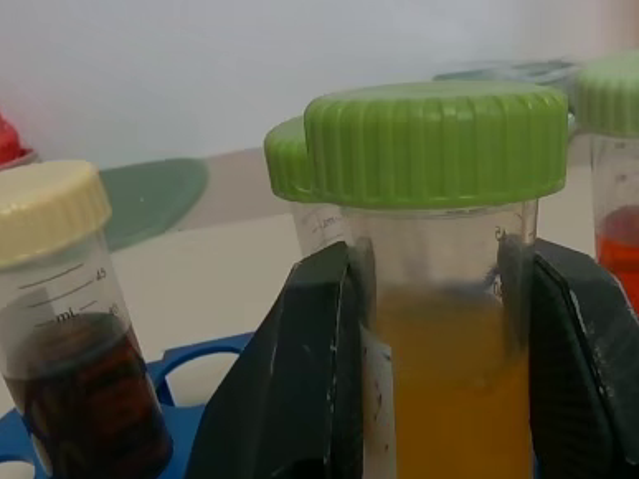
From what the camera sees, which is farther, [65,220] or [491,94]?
[65,220]

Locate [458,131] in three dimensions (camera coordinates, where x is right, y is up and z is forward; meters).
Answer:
(0.016, 0.012, 0.073)

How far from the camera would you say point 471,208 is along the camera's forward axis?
77mm

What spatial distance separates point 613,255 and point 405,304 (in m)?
0.089

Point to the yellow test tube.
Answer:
[454, 451]

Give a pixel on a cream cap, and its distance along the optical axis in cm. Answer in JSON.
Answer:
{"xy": [17, 217], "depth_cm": 13.4}

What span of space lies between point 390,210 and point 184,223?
390 millimetres

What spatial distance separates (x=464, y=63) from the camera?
56.7cm

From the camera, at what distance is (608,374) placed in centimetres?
6.4

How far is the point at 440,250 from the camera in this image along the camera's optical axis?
0.262ft

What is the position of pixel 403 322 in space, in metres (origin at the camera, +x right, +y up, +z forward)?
(0.011, -0.011, 0.084)

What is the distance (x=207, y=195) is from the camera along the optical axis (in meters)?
0.507

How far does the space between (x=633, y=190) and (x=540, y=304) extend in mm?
69

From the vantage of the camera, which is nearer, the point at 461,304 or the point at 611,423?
the point at 611,423

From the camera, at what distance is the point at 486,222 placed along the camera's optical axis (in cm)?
7.9

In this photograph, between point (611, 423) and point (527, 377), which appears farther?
point (527, 377)

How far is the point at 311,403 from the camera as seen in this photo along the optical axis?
0.066m

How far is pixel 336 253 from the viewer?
0.095 meters
